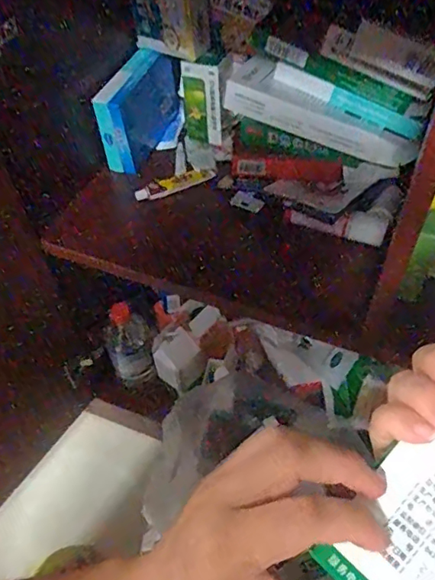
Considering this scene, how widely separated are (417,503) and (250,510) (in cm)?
7.4

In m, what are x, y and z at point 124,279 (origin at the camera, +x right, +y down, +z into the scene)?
(-0.132, -0.014, 0.731)

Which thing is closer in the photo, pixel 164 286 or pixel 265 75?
pixel 265 75

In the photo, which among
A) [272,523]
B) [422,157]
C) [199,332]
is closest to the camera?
[272,523]

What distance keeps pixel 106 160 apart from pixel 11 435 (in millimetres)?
434

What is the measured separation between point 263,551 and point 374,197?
1.585 ft

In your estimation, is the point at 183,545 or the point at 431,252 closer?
the point at 183,545

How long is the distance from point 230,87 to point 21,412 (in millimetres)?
549

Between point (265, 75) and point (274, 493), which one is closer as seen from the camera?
point (274, 493)

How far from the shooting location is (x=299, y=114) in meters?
0.598

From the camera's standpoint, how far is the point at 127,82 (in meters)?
0.646

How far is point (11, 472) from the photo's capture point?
786 millimetres

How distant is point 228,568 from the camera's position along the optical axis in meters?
0.200

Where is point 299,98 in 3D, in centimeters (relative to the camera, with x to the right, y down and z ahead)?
(9.4, -21.7, 59.4)

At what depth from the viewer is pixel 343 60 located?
566mm

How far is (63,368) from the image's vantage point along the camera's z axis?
774mm

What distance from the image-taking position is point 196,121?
0.717m

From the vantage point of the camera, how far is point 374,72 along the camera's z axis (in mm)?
562

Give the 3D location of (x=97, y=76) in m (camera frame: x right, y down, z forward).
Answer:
(-0.150, -0.265, 0.660)

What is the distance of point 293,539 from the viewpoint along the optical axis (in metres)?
0.195

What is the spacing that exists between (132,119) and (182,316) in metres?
0.289

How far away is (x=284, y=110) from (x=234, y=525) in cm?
50.4

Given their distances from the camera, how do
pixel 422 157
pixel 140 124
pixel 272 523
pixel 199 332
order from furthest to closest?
pixel 199 332 → pixel 140 124 → pixel 422 157 → pixel 272 523
